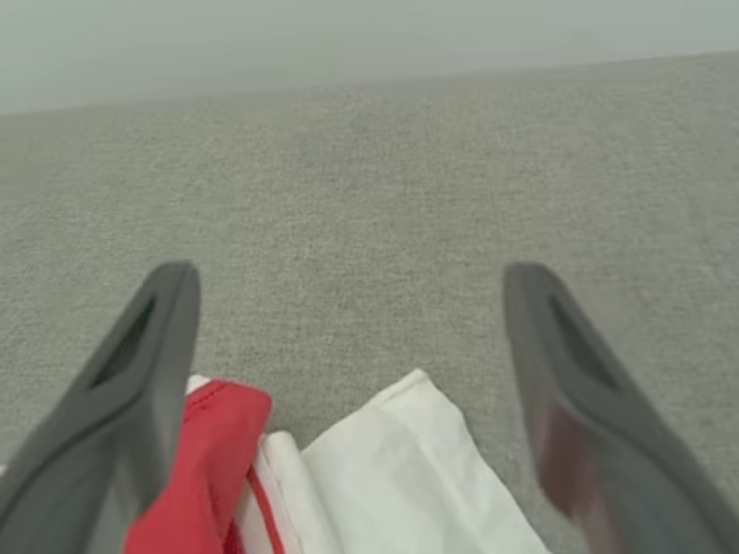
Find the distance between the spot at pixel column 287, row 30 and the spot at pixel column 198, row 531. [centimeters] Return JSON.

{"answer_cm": 49.7}

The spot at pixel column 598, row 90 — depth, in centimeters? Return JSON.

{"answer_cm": 40.9}

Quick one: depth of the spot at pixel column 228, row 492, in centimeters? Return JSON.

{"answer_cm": 21.6}

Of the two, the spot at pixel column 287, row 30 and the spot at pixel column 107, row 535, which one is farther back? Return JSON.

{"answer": "spot at pixel column 287, row 30"}

